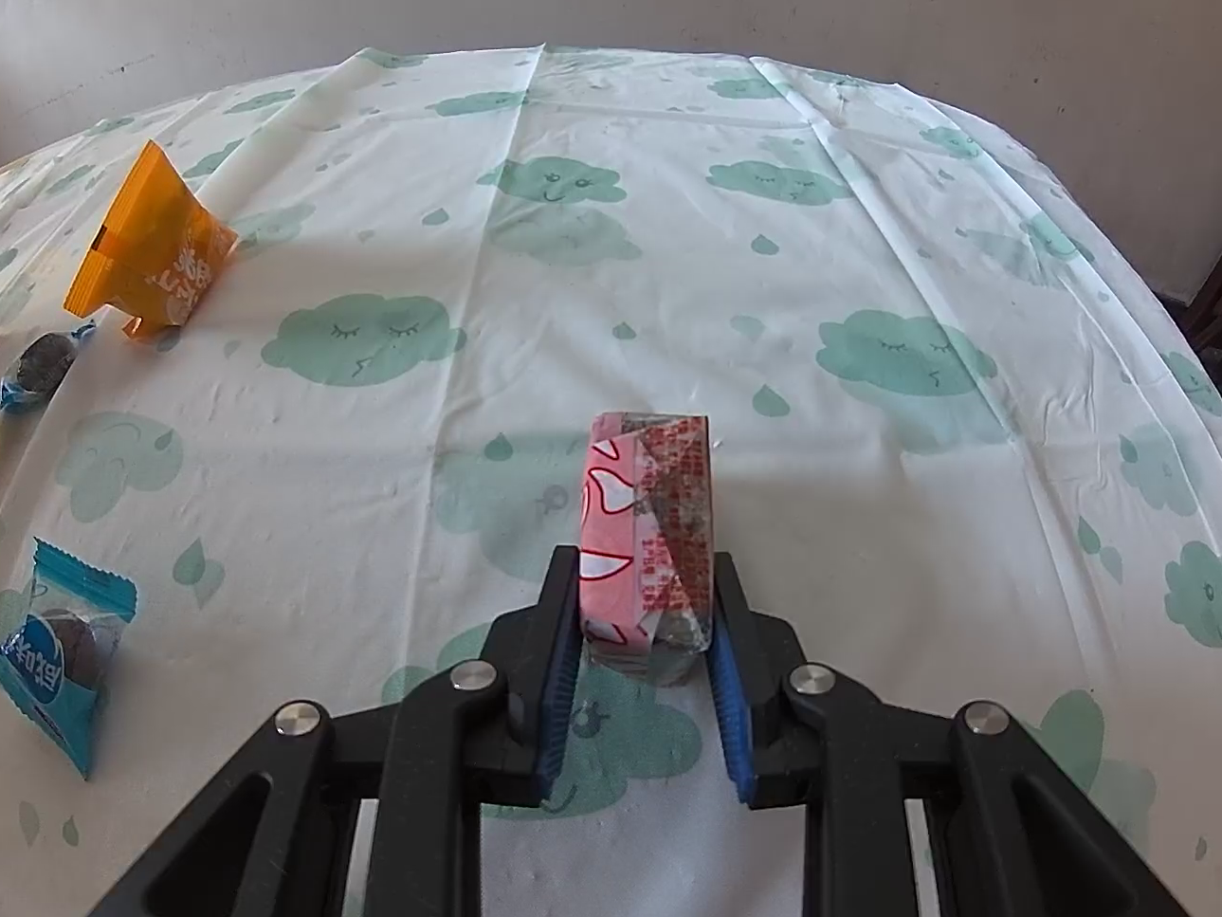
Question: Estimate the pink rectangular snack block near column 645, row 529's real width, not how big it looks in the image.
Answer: ~24mm

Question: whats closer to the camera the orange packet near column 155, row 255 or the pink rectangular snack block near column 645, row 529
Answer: The pink rectangular snack block

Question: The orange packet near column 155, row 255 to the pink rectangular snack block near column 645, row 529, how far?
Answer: ~200mm

